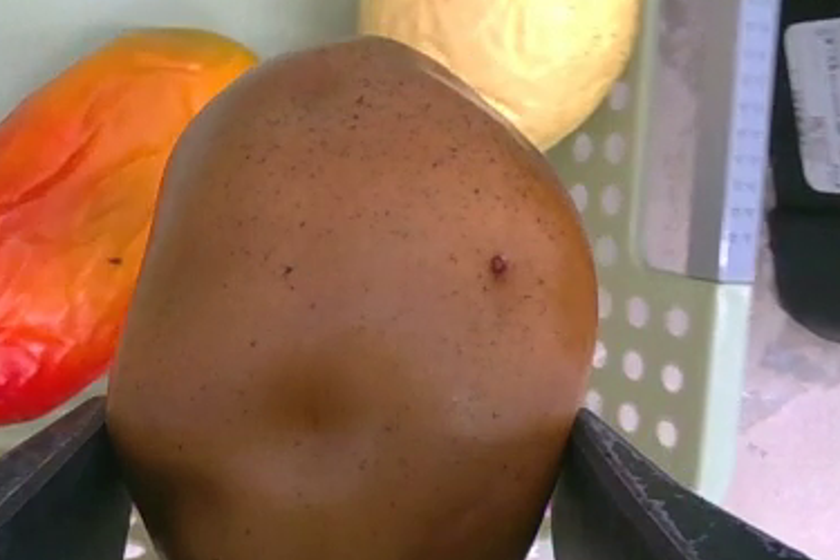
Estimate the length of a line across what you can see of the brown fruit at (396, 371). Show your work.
Actual span ≈ 6.0 cm
Edges: (133, 299), (571, 419)
Span in pixels = √((571 − 133)² + (419 − 299)²) = 454 px
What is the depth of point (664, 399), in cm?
25.3
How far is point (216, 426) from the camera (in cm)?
11.7
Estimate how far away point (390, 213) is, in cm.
12.0
